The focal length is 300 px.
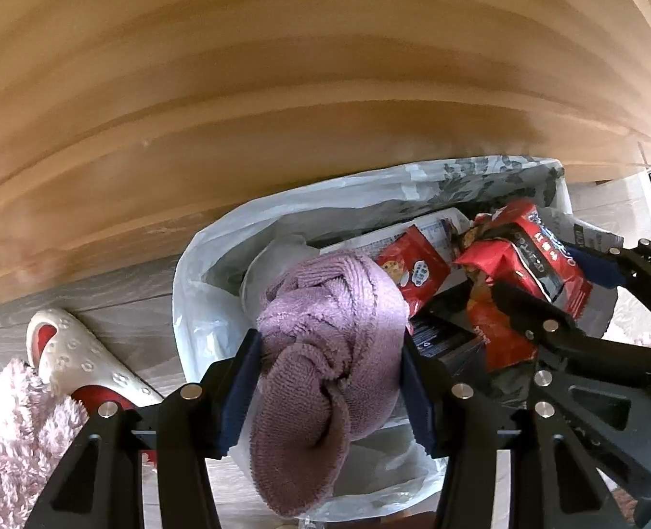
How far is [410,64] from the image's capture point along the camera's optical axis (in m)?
0.069

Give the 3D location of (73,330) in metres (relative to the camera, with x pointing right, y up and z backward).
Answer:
(-0.292, -0.077, -0.245)

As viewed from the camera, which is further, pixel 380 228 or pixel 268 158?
pixel 380 228

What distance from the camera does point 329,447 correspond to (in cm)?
8.8

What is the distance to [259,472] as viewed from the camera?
76 millimetres

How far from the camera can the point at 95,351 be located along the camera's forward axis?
24.8 centimetres

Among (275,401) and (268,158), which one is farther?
(268,158)

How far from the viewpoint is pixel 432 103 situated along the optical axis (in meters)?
0.093

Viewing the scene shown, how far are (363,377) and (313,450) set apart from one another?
3.2 centimetres

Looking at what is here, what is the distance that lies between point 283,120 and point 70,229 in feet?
0.408

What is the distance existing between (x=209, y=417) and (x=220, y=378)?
1.6 cm

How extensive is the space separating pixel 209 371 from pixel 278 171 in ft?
0.289

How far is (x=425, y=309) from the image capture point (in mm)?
239

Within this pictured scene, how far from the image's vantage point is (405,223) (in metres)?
0.231

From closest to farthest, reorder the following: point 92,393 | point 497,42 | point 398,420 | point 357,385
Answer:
point 497,42 < point 357,385 < point 398,420 < point 92,393

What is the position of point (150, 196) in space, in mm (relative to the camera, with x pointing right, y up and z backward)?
(-78, 30, -113)

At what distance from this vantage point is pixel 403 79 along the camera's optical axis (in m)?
0.076

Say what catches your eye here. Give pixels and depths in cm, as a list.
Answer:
- white-and-red slipper (84, 362): 22.3 cm
- light wooden panel (280, 81): 6.8 cm
- smaller red cookie wrapper (413, 269): 21.9 cm
- bunched purple knit cloth (329, 351): 10.0 cm
